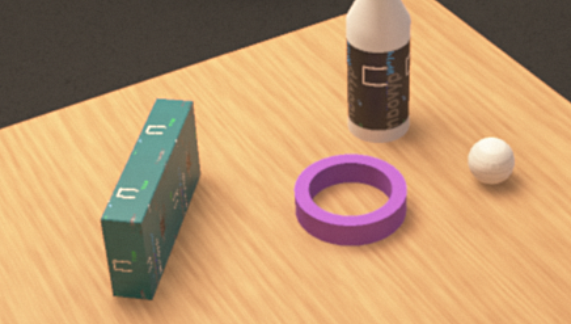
Operator: How much is the distance from the bottle @ x=379, y=58 to the ball @ x=491, y=160 in centimetres?
Robot: About 14.0 cm apart.
Operator: Checking: how far is the point at x=140, y=228 from my camera right now in centimetres?
Robot: Looks like 102.6 cm.
Operator: From the camera, how far is the ball @ x=491, y=160 in centimetres?
Robot: The camera is 115.1 cm from the ball @ x=491, y=160.
Operator: Quick check: how far is the point at x=140, y=228 from the point at x=181, y=88 in centimetres?
Robot: It comes to 32.7 cm.
